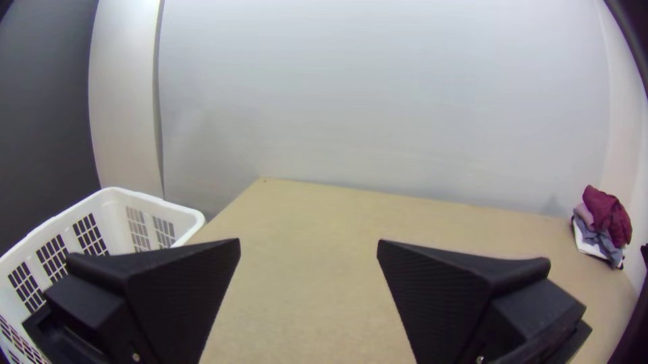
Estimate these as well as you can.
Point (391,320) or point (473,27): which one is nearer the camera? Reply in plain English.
Should be point (391,320).
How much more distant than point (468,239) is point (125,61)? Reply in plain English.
Around 20.4 cm, I think.
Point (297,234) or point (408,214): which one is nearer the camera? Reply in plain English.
Point (297,234), I think.
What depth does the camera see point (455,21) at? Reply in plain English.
About 39.0 cm.
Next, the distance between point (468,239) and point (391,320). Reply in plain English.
roughly 27.2 cm
